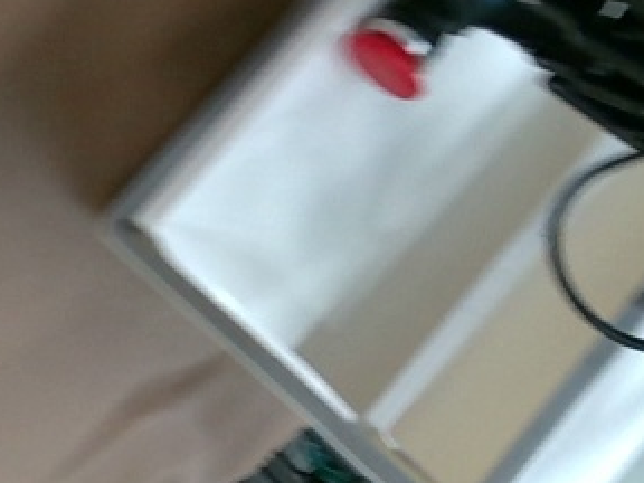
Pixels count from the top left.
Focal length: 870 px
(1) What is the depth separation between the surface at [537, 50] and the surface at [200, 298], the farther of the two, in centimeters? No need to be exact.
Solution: 11
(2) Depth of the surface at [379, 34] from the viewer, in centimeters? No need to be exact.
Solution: 37
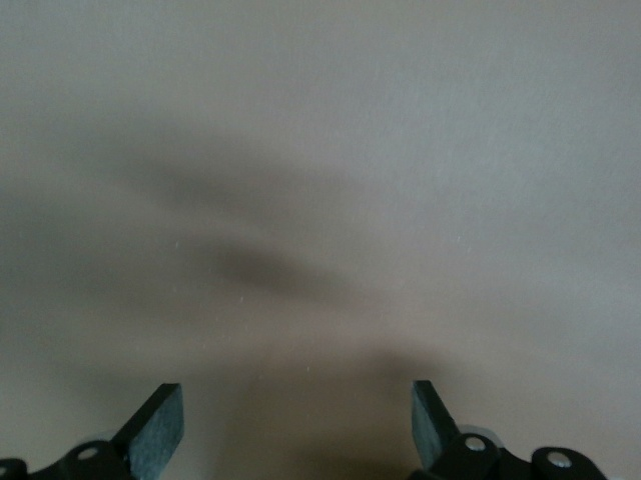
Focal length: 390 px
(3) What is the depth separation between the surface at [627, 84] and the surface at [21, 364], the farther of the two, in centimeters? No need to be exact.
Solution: 7
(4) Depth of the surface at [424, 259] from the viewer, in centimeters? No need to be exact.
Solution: 29
